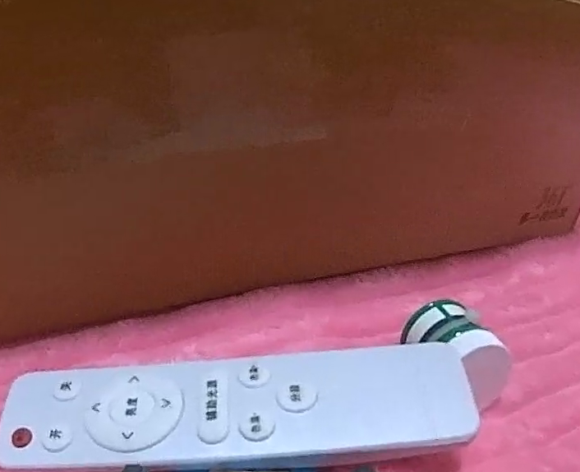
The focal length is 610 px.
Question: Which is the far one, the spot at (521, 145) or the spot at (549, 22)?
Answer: the spot at (521, 145)

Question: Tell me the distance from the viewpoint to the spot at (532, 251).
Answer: 11.5 in

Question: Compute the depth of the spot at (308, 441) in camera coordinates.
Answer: 6.4 in

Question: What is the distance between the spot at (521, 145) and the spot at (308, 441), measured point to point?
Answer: 6.3 in

